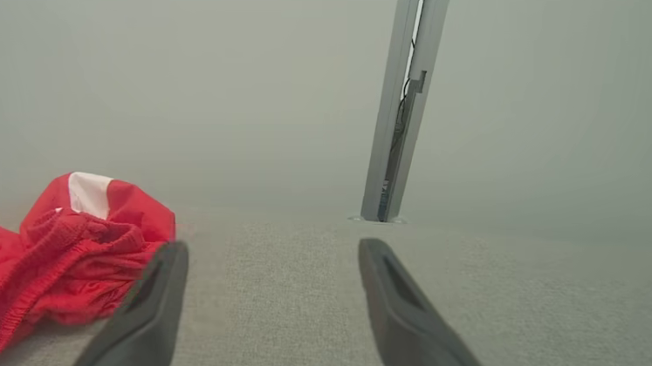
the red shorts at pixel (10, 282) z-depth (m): 0.232
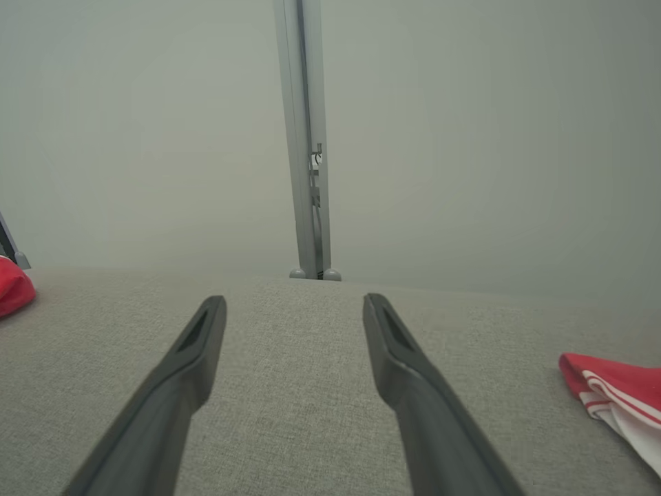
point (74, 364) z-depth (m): 0.271
